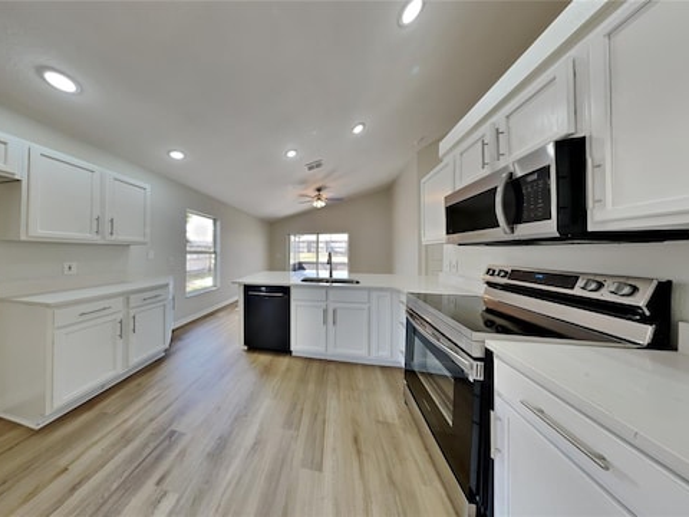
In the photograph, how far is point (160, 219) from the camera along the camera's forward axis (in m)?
3.42

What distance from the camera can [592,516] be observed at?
735 millimetres

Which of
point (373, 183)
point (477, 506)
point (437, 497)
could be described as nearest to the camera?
point (477, 506)

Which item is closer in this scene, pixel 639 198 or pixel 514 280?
pixel 639 198

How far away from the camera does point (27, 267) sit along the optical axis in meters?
1.79

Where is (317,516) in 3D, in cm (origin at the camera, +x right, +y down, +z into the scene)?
(-15, 119, 126)

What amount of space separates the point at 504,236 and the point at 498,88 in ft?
2.83

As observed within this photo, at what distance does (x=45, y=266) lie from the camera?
6.26 ft

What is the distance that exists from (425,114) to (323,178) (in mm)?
2030

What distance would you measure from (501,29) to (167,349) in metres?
4.23

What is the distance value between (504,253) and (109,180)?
3365 mm

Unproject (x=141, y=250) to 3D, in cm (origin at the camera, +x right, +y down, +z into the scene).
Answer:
(-258, -10, 304)

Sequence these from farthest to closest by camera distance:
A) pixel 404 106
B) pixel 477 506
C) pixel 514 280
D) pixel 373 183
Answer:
1. pixel 373 183
2. pixel 404 106
3. pixel 514 280
4. pixel 477 506

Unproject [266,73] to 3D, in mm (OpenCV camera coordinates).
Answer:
(-579, -1295, 1843)

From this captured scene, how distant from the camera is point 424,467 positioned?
164 centimetres

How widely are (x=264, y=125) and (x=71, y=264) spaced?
2.20m

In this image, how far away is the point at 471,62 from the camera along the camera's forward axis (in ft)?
8.09

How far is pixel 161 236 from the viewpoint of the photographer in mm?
3461

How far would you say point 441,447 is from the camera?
5.02 feet

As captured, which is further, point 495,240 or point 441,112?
point 441,112

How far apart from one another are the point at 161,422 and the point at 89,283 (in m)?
1.60

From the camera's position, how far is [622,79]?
1004mm

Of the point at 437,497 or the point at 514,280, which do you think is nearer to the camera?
the point at 437,497
